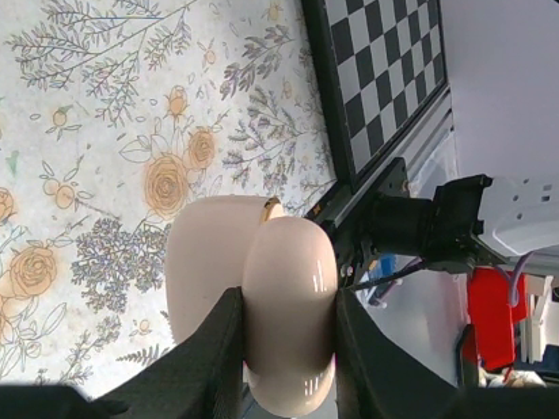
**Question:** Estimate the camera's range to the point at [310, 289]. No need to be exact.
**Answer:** 13 cm

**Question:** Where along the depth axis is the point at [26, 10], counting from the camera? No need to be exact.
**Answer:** 29 cm

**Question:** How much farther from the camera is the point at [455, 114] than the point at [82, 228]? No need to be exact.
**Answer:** 53 cm

